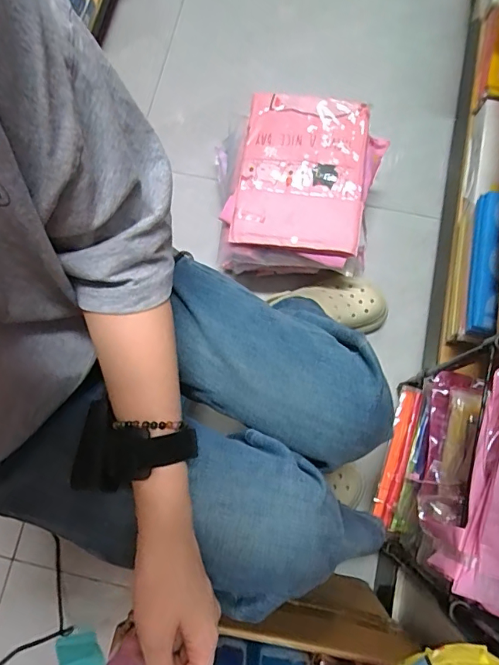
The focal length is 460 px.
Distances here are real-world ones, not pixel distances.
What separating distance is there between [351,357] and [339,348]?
0.047 feet

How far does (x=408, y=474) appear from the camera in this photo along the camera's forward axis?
65.0 cm

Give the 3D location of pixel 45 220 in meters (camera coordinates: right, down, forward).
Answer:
(-0.121, -0.067, 0.278)

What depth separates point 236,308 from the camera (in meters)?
0.451

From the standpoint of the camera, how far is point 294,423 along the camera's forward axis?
1.377 ft

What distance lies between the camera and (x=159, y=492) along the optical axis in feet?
1.068

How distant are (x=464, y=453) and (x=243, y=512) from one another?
0.358 metres

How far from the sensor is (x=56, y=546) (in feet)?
2.802

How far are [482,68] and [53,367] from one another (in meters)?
0.887

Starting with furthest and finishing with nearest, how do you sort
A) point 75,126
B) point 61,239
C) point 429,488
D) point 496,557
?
point 429,488 > point 496,557 > point 61,239 > point 75,126

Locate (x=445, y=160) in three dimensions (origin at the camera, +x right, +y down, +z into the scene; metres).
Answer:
(0.400, -0.352, 0.925)

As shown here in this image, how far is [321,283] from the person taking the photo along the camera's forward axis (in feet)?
2.890

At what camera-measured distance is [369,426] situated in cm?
41.5

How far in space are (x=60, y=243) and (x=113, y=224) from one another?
38 millimetres

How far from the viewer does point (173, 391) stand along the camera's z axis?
0.345 metres

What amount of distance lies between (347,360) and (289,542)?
6.89 inches

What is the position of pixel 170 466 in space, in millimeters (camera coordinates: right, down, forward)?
(-56, 95, 330)

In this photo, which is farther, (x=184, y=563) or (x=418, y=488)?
(x=418, y=488)

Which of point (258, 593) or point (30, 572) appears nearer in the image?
point (258, 593)

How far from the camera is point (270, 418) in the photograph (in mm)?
430

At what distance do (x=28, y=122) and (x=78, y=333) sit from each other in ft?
0.703

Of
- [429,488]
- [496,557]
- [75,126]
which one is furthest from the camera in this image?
[429,488]

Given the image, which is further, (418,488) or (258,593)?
(418,488)
